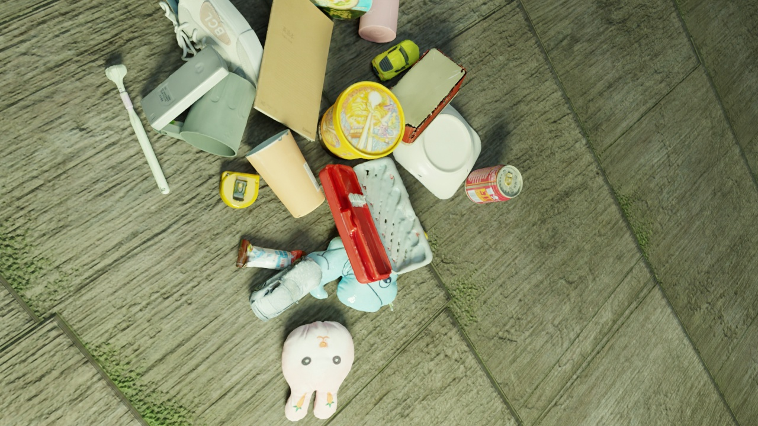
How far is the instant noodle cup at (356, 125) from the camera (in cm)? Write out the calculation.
Edges: (320, 122), (404, 121)
True size ≈ 13.7 cm
Size in the image = √((404 - 320)² + (122 - 121)²) = 84 px
Focal length ≈ 540 px
Depth = focal length · true size / size in the image = 540 · 13.7 / 84 = 88.1 cm
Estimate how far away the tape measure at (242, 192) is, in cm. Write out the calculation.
Edges: (219, 189), (258, 189)
True size ≈ 6.0 cm
Size in the image = 258 - 219 = 39 px
Depth = focal length · true size / size in the image = 540 · 6.0 / 39 = 83.1 cm
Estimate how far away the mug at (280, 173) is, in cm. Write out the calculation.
Edges: (266, 139), (310, 213)
True size ≈ 13.2 cm
Size in the image = √((310 - 266)² + (213 - 139)²) = 86 px
Depth = focal length · true size / size in the image = 540 · 13.2 / 86 = 82.9 cm
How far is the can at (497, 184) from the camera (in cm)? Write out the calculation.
Edges: (464, 188), (523, 181)
True size ≈ 11.0 cm
Size in the image = √((523 - 464)² + (188 - 181)²) = 59 px
Depth = focal length · true size / size in the image = 540 · 11.0 / 59 = 100.7 cm
